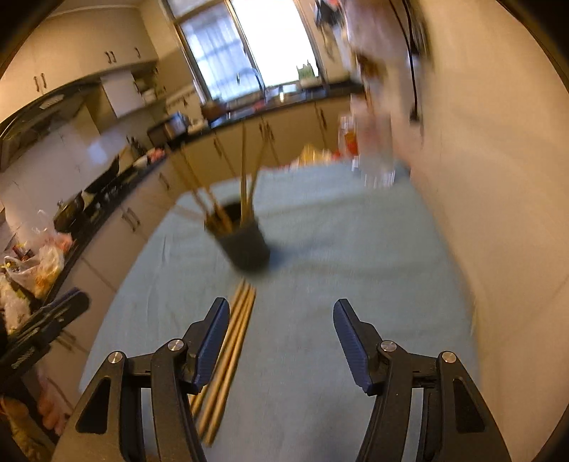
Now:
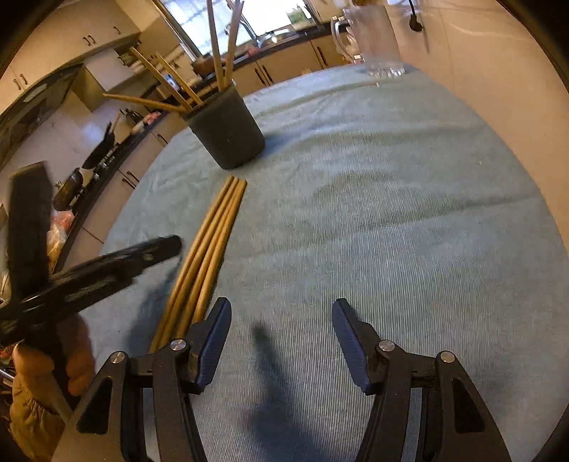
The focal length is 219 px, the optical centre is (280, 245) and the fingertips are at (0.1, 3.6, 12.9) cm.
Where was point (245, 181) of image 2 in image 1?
[254, 291]
